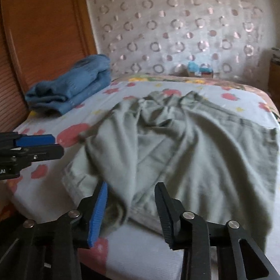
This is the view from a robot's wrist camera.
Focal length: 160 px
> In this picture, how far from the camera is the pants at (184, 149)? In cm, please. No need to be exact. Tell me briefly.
The camera is separated from the pants at (184, 149) by 21 centimetres.
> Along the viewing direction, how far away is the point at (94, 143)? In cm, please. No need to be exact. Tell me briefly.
In this image, the depth of the point at (94, 143) is roughly 20 centimetres.
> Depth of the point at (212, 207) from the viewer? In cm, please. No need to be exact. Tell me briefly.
The camera is separated from the point at (212, 207) by 14 centimetres.
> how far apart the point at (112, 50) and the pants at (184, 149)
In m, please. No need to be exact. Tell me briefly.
The real-world distance between the point at (112, 50) and the pants at (184, 149) is approximately 2.30 metres.
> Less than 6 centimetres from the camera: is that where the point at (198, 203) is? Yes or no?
no
